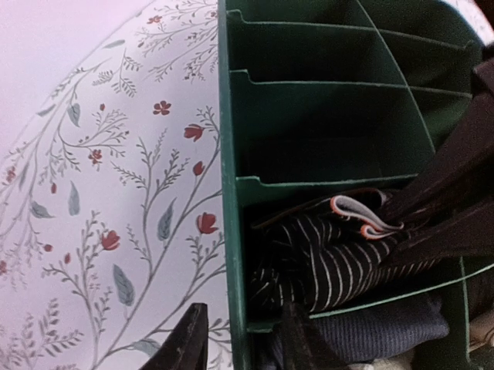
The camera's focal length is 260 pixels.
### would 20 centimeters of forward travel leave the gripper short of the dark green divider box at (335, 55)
No

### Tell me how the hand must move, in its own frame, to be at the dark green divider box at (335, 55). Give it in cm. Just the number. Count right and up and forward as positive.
6.0, 9.6, 11.5

